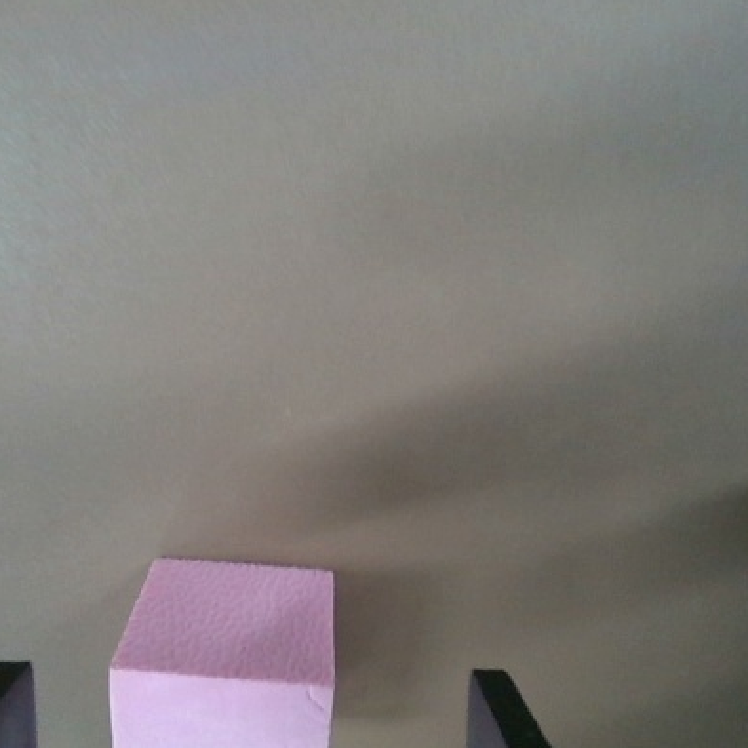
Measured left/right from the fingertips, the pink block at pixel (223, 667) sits 0.010 meters left.
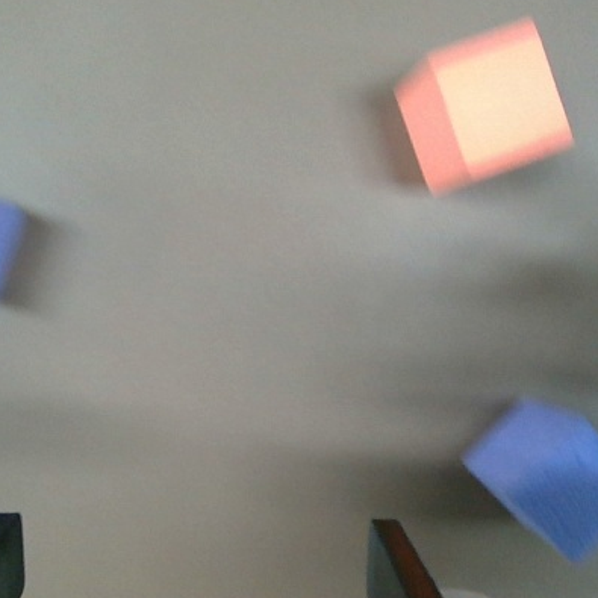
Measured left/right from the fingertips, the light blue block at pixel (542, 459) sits 0.186 meters right.
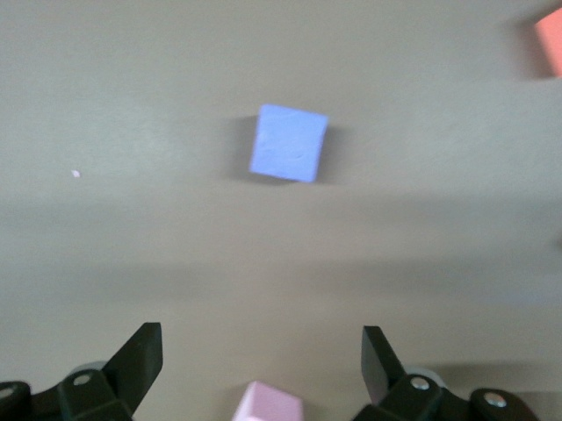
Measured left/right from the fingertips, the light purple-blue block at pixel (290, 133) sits 0.016 meters right.
